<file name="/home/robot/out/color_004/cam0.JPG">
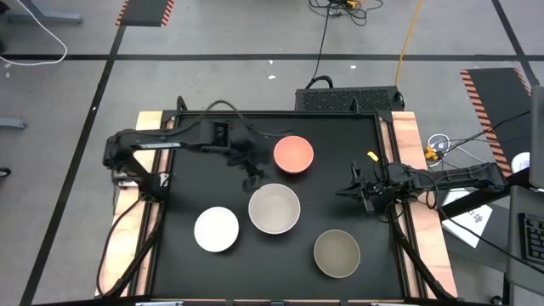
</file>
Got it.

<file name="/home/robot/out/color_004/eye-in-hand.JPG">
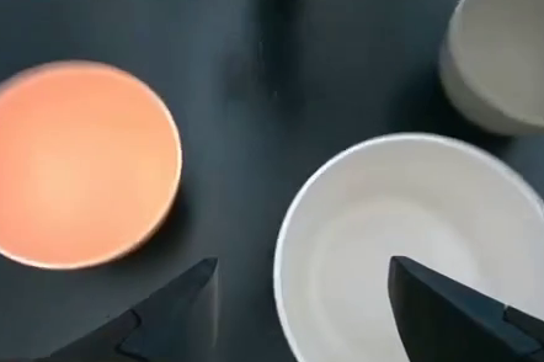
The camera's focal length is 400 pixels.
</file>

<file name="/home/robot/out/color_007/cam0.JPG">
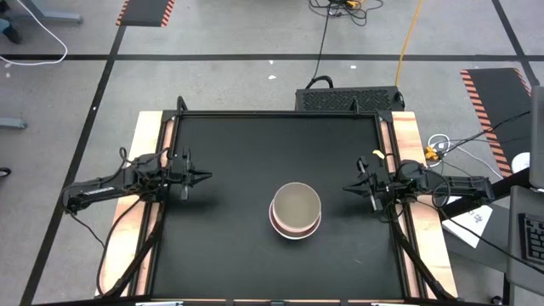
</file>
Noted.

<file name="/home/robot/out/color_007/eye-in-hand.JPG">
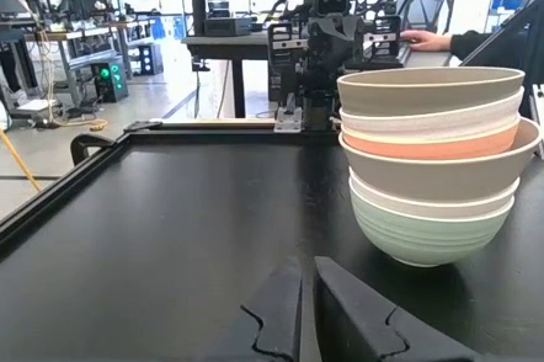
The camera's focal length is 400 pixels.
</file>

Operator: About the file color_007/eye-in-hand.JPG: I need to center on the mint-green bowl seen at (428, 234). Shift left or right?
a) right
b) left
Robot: a)
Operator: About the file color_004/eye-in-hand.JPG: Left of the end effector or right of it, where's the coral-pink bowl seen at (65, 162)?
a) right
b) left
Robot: b)
